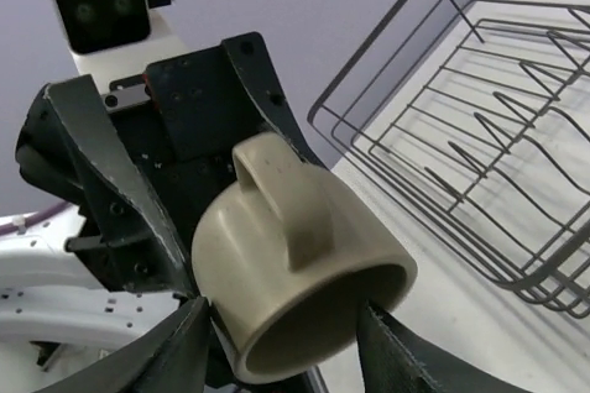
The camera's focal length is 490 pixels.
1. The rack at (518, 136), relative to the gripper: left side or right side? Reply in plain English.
Confirmed: right.
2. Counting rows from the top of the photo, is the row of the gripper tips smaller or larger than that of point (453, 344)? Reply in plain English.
The row number is smaller for the gripper tips.
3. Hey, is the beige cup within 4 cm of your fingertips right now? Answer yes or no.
yes
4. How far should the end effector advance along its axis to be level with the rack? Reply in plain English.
The rack: 29.8 cm.
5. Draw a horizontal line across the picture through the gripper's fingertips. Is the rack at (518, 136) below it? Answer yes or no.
No.
